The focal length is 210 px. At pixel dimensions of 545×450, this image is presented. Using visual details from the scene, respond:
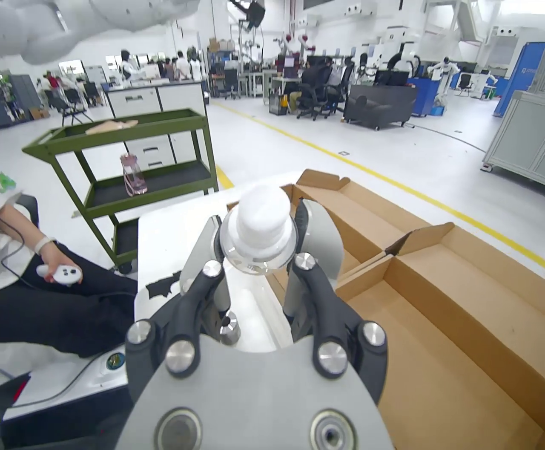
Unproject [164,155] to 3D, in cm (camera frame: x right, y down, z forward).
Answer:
(-85.5, -52.1, 176.1)

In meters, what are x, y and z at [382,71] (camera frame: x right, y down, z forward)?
(1.969, -2.379, 3.198)

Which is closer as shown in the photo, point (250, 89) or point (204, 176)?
point (204, 176)

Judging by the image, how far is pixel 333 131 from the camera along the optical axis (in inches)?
130.26

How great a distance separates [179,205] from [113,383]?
1.636ft

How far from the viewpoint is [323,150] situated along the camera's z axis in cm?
266.8

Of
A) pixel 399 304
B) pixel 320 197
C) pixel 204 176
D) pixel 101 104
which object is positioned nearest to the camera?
pixel 399 304

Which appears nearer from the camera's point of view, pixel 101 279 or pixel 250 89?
pixel 101 279

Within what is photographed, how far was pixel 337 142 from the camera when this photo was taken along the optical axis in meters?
2.875

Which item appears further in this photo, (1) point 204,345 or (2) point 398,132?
(2) point 398,132

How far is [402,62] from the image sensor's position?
9.899 feet

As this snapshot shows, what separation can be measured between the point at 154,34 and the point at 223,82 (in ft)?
6.141

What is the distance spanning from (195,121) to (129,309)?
77.4 centimetres

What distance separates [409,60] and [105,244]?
4404 mm

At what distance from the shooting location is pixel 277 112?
14.318 feet

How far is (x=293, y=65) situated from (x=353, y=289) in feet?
16.903

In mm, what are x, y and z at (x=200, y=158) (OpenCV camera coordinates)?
(-424, -380, 1358)

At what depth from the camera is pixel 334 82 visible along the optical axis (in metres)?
3.935

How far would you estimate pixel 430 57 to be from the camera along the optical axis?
4452 mm

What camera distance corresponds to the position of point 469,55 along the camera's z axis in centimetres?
433.8

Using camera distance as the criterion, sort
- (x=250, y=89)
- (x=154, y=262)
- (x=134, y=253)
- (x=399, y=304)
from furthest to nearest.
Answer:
(x=250, y=89) > (x=134, y=253) > (x=154, y=262) > (x=399, y=304)

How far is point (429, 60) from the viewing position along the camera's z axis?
14.532 feet

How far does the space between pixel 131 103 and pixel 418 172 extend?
267.3 centimetres
